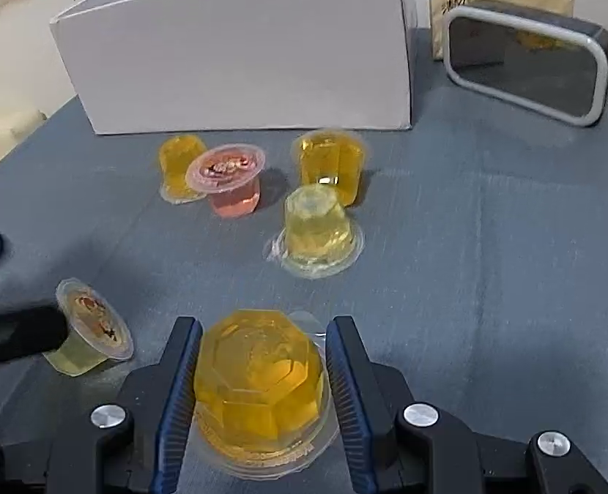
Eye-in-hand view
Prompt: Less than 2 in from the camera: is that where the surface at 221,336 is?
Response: no

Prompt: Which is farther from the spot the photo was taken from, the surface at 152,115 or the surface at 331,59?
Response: the surface at 152,115

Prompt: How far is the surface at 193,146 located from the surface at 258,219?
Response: approximately 2.7 in

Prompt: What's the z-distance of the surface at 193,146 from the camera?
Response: approximately 11.0 in

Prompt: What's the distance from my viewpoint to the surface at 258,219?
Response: approximately 10.3 in

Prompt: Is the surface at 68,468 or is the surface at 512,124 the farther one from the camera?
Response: the surface at 512,124

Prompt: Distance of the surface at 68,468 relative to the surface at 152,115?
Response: approximately 13.2 in

